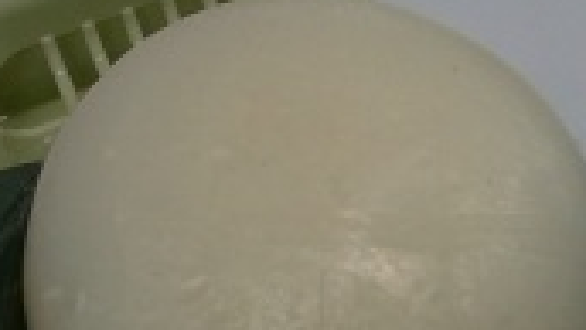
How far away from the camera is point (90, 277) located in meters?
0.065

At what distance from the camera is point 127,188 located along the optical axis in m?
0.067

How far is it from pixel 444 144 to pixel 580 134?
112 millimetres

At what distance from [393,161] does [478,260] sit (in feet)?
0.038

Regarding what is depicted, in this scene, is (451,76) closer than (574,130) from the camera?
Yes

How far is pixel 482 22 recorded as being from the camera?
0.596ft

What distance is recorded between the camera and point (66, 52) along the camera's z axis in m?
0.149

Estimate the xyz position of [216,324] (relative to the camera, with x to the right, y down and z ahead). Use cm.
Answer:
(-0.7, 1.3, 6.2)

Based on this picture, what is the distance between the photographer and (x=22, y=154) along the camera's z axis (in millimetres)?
143

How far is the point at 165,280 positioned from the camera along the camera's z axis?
0.208 feet

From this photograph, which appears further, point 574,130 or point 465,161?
point 574,130

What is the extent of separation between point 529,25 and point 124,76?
5.15 inches

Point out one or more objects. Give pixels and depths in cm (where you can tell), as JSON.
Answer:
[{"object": "peeled white egg", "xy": [318, 284], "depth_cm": 6.3}, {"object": "pale green egg slicer", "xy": [131, 28]}]

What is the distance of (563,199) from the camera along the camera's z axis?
0.240 ft

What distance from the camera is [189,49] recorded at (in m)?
0.077

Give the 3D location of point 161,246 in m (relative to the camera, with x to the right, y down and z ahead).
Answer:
(-0.012, 0.007, 0.065)
